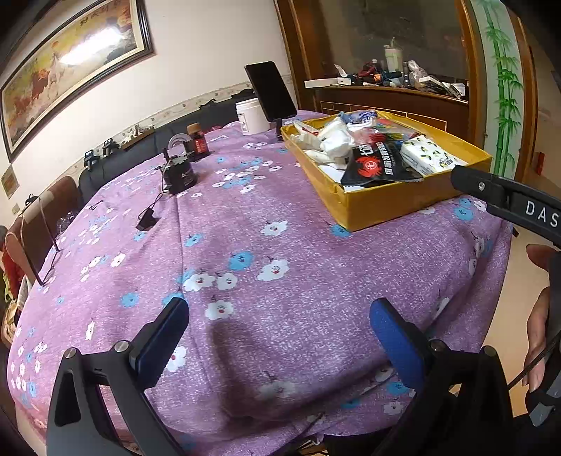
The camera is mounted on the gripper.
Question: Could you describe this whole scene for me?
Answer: A long table covered in a purple cloth with white and blue flowers fills most of the view, with a yellow box of packets and other items on it. A dark screen-like panel stands near the far end, and there is a framed picture on the wall to the left. Dark gripper parts reach in from the bottom, and a person's hand is visible at the right edge.

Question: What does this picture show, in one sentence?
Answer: It shows a table with a flowered purple cloth and a yellow box full of assorted items, seen from behind a dark two-fingered gripper.

Question: What's the 3D distance the small brown bottle at [198, 142] to the surface at [350, 131] in meters?
Answer: 0.361 meters

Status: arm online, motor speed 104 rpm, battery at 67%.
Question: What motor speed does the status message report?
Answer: 104 rpm

Question: Give me the depth of the surface at [302, 74]. I need it in meters.
Answer: 1.418 meters

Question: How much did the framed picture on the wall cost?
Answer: The photo can't tell me its price.

Question: Of the purple flowered tablecloth at [263, 246] and the point at [251, 118], which sits deeper in the scene?
Answer: the point at [251, 118]

Question: Report the depth value at the small brown bottle at [198, 142]. I need it in meters.
Answer: 0.459 meters

